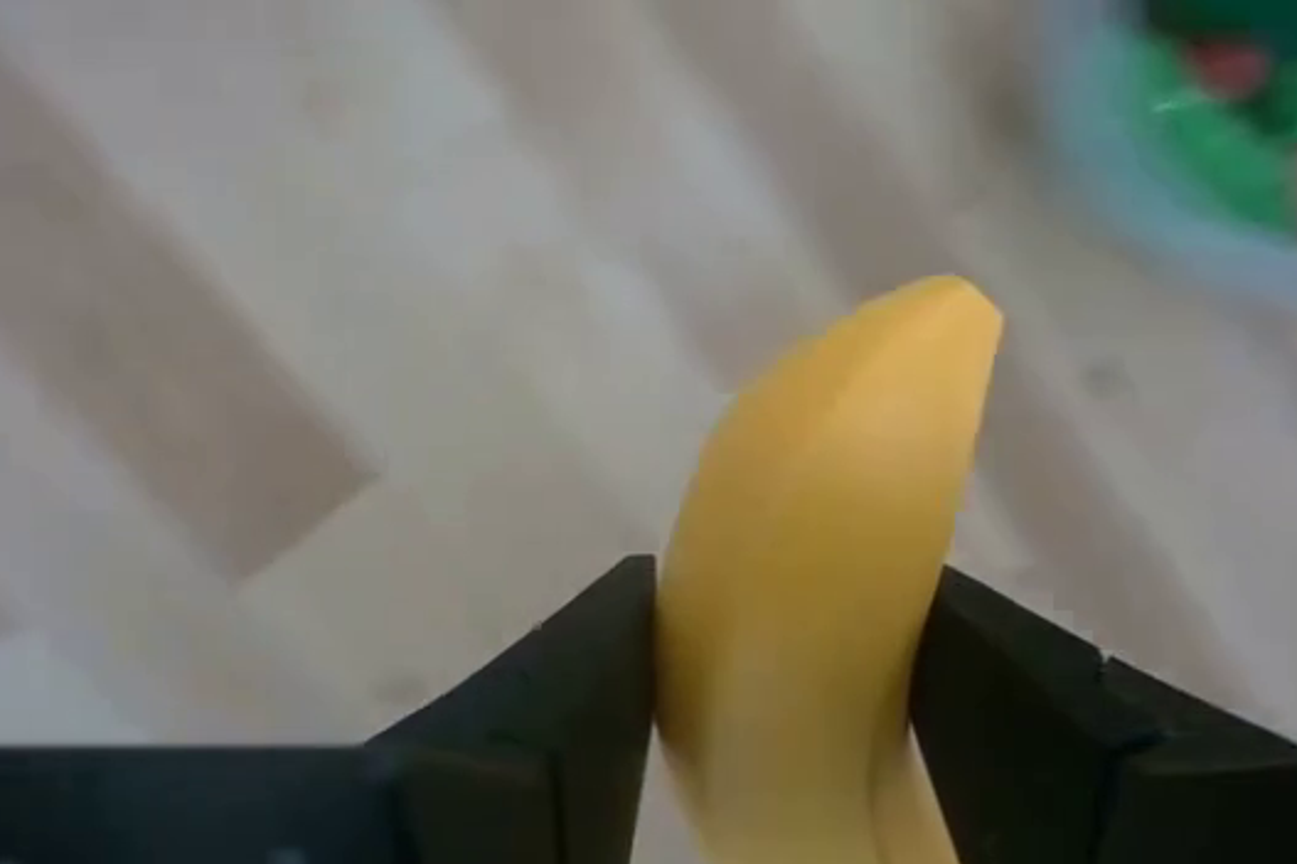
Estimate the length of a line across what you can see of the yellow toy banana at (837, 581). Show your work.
True size ≈ 3.1 cm
Edge pixels: (662, 569), (934, 588)
Size in the image = √((934 − 662)² + (588 − 569)²) = 273 px
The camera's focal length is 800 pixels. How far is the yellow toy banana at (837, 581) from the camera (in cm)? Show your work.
Distance = focal length × true size / size in the image = 800 × 3.1 / 273 = 9.1 cm
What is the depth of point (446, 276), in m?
0.21
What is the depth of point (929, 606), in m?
0.09
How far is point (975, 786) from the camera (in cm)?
8.1
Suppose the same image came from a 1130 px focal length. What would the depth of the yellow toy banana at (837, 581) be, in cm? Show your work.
Distance = focal length × true size / size in the image = 1130 × 3.1 / 273 = 12.8 cm
